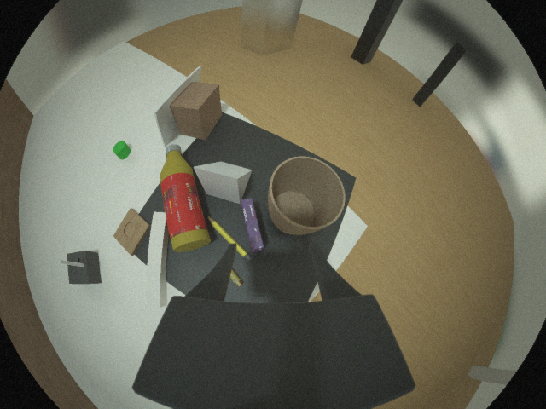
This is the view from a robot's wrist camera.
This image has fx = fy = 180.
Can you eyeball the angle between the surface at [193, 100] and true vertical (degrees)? 90°.
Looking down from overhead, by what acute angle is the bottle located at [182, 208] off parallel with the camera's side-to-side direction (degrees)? 68°.
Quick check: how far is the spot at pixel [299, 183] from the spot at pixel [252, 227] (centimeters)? 10.9 centimetres.
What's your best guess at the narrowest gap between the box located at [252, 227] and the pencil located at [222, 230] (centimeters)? 0.4 centimetres.
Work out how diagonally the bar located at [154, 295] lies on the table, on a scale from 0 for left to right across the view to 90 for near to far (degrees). 90°.
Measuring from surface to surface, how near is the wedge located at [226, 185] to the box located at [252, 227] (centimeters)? 1.4 centimetres.
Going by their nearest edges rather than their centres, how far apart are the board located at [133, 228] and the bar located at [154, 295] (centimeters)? 1.2 centimetres.
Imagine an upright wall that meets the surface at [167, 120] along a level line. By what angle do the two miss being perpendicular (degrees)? 78°.
